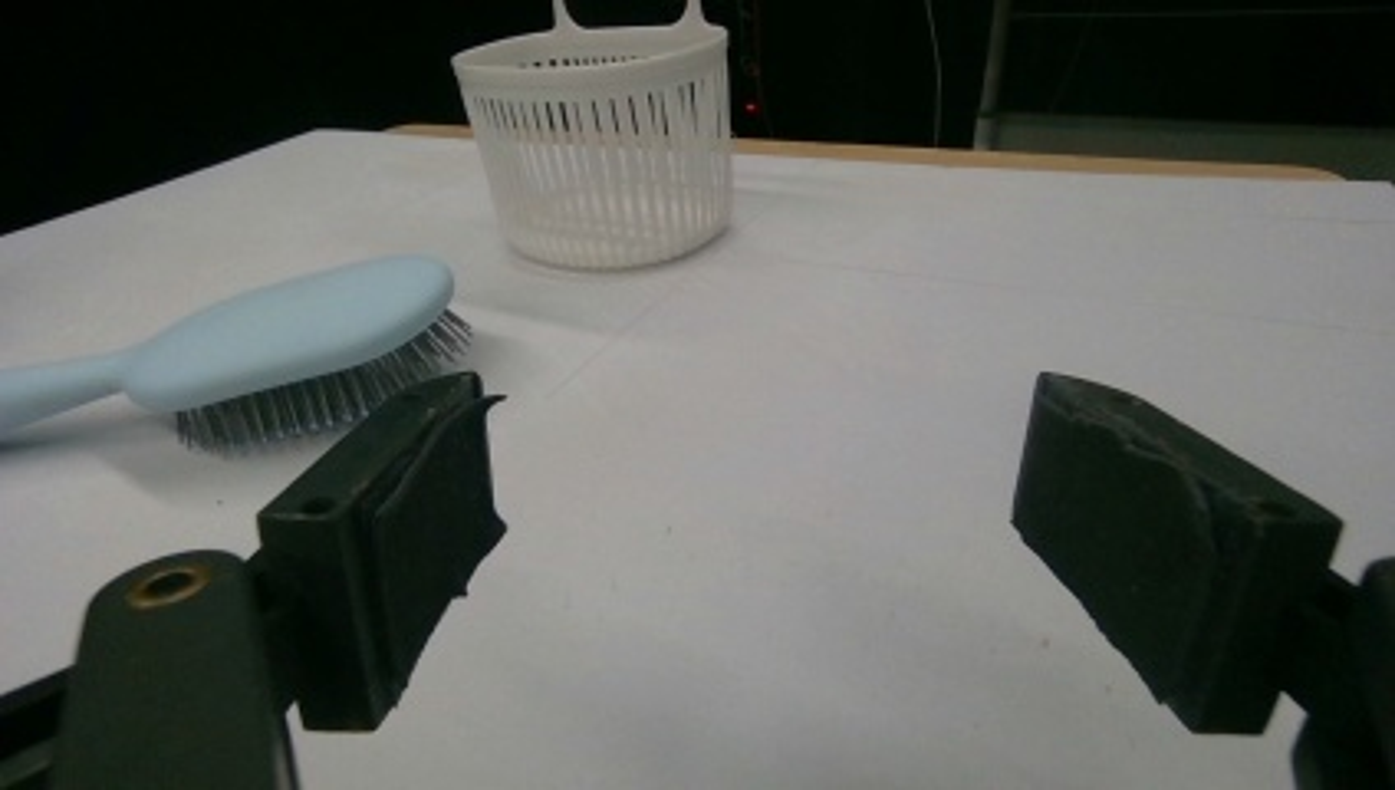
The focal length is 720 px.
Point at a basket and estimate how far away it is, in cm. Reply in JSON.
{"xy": [597, 110], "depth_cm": 29.5}
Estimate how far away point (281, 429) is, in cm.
25.4
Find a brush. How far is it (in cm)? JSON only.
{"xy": [274, 370], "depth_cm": 22.9}
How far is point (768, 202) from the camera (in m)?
0.404
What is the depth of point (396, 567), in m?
0.071
